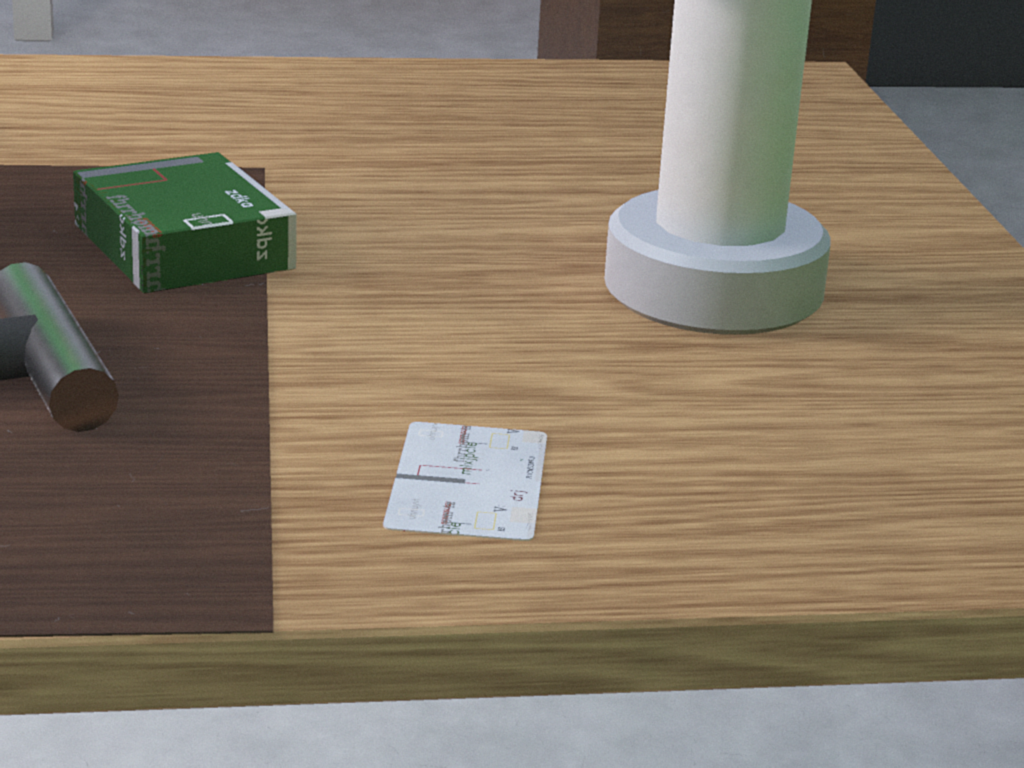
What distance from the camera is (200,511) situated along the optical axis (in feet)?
2.46

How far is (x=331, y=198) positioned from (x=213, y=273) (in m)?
0.13

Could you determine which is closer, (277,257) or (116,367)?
(116,367)

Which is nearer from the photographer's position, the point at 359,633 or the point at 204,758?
the point at 359,633

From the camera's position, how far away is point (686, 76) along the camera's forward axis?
2.941 feet

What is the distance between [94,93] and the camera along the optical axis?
1177 mm

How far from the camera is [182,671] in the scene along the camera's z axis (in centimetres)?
68.1

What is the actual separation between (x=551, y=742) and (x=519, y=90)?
0.83 m

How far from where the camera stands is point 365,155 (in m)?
1.11

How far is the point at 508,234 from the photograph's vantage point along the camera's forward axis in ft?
3.32

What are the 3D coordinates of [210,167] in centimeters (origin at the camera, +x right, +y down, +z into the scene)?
(-14.3, -10.3, 99.2)

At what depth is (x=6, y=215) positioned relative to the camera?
999 mm

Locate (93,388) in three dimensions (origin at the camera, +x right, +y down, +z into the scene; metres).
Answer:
(-0.159, 0.002, 0.794)

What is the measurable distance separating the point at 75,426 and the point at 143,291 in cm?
13.6

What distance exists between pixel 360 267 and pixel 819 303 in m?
0.21

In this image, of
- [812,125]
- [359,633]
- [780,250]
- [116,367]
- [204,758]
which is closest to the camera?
[359,633]

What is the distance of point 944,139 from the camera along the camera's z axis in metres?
3.53
